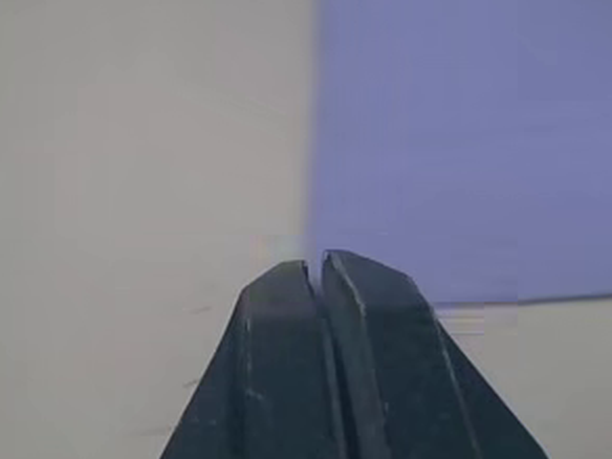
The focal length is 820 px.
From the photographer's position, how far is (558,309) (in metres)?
0.104

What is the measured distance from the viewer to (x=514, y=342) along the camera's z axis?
10.4cm

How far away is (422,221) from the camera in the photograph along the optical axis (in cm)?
11.6

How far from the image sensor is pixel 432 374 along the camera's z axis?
0.234ft

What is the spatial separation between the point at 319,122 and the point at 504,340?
0.047m

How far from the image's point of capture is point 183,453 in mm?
68

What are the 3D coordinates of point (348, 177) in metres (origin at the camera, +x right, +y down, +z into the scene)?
(0.006, -0.008, 0.124)

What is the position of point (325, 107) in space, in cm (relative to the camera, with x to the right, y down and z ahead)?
(0.3, -2.0, 13.3)

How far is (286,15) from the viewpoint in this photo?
0.148 m

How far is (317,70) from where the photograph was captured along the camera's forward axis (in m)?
0.139

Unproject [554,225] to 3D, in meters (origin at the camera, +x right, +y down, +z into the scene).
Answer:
(0.032, -0.001, 0.110)

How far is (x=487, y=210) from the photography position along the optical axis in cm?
11.4

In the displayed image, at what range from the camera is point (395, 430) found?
6.6cm
